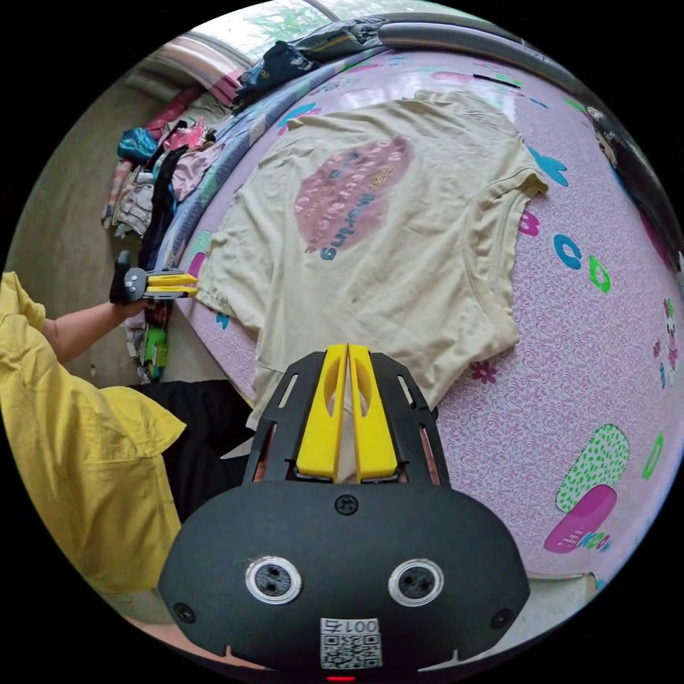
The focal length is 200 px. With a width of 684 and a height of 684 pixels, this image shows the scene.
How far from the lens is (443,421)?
21.3 centimetres

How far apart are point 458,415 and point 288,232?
385 millimetres

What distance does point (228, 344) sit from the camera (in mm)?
372

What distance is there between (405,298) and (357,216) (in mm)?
158

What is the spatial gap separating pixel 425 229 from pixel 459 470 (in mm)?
312

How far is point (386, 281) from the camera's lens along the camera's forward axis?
243mm

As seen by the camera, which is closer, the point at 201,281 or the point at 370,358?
the point at 370,358

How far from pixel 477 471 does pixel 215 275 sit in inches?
24.09

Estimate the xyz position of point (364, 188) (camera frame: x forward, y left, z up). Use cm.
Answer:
(26.9, -3.4, 26.6)

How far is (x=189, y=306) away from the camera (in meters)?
0.479

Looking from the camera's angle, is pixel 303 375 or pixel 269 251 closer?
pixel 303 375

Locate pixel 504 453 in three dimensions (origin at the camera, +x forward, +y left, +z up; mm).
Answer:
(177, -194, -125)

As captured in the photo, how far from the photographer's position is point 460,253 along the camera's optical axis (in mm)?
203

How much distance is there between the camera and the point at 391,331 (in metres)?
0.234

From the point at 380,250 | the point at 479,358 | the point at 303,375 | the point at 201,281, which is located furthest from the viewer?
the point at 201,281

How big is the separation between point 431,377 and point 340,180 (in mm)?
360

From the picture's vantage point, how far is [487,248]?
0.194 meters

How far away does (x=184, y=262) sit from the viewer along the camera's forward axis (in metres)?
0.550

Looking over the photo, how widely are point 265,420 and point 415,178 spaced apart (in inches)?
14.14

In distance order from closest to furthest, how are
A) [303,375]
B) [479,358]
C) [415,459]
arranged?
[415,459] → [303,375] → [479,358]

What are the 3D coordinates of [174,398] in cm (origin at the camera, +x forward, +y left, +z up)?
(36.4, 39.5, -11.3)

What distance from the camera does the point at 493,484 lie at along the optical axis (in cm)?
17.6
